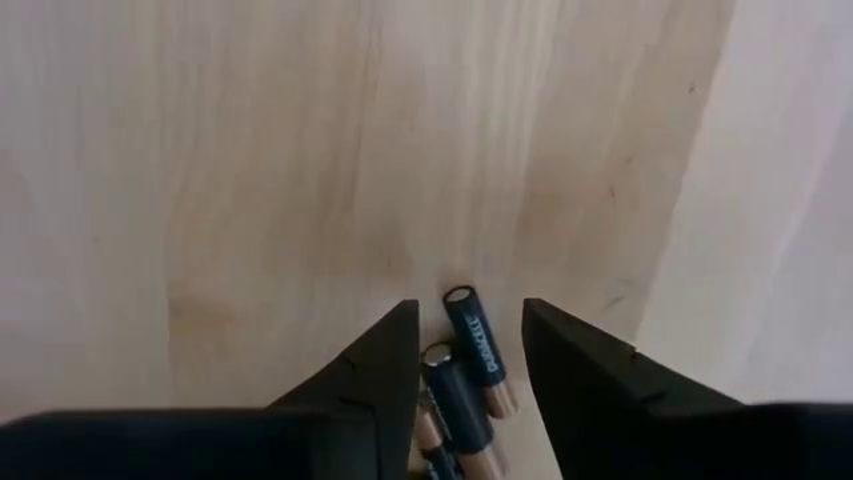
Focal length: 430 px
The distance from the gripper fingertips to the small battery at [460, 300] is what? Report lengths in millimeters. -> 13 mm
